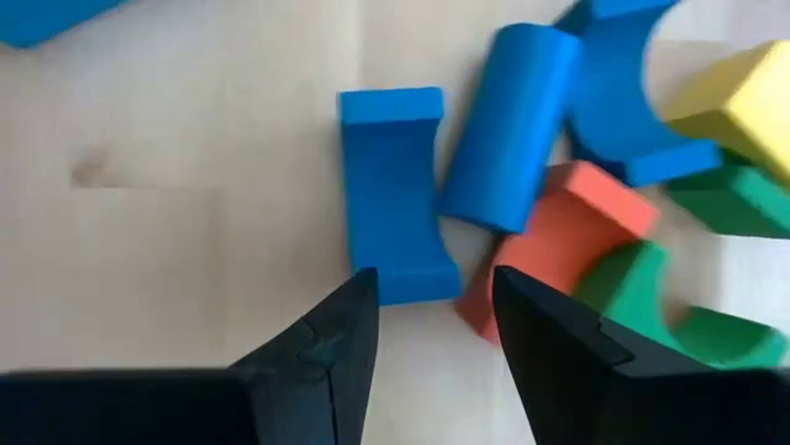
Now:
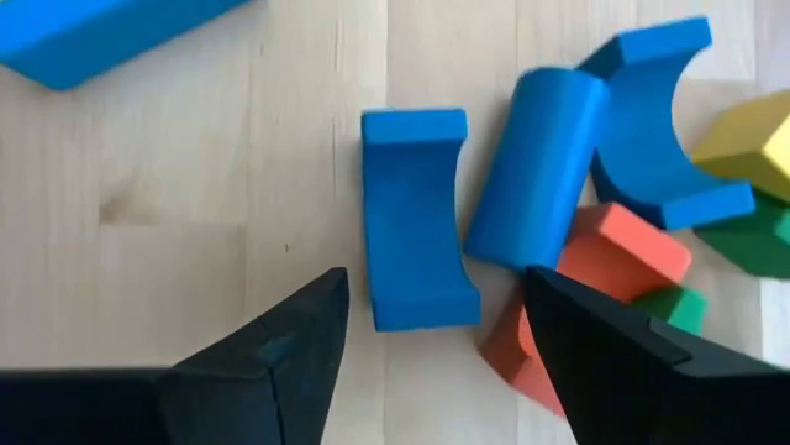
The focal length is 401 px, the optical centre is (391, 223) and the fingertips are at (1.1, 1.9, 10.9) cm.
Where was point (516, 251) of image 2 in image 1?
[489, 210]
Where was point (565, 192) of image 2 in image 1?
[536, 151]
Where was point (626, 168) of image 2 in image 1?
[597, 126]
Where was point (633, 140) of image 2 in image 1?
[605, 99]
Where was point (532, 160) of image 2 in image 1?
[504, 117]
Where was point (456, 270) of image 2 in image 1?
[434, 245]
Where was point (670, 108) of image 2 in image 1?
[640, 66]
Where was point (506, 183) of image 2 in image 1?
[479, 141]
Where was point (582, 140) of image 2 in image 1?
[553, 99]
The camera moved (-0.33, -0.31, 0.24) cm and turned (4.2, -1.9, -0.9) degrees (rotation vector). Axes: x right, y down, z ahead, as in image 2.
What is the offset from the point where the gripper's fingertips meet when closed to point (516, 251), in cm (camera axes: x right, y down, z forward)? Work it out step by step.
In image 1: (489, 210)
Lens distortion: small
Without the rotation = (489, 210) rotated by (-4.2, 1.9, 0.9) degrees = (503, 241)
Parallax in x = 503 - 516 = -13 px
Pixels from centre = 503 - 391 = 112 px
Depth = (focal length · move right - pixels from centre · move ahead) / parallax = (401 · (-0.33) - 112 · 0.24) / (-13) = (-132.33 - 26.88) / (-13) = -159.21 / (-13) = 12.2 cm
Right of the camera = (x - centre x) · depth / focal length = (516 - 391) · 12.2 / 401 = 3.8 cm
Down from the camera = (y - centre y) · depth / focal length = (251 - 223) · 12.2 / 401 = 0.9 cm
Offset = (right, down, depth) - fingertips = (3.8, 0.9, 12.2) - (1.1, 1.9, 10.9) = (2.7, -1.0, 1.3) cm
Would closing now pinch that exact spot? no
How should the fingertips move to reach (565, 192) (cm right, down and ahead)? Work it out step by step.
In image 1: (536, 151)
Lens distortion: small, but the point shifts too little to triangulate reliably
Estimated depth ≈ 11.7 cm
Right of the camera = (x - centre x) · depth / focal length = (565 - 391) · 11.7 / 401 = 5.1 cm
Down from the camera = (y - centre y) · depth / focal length = (192 - 223) · 11.7 / 401 = -0.9 cm
Offset = (right, down, depth) - fingertips = (5.1, -0.9, 11.7) - (1.1, 1.9, 10.9) = (4.0, -2.8, 0.8) cm
Would closing now pinch that exact spot? no
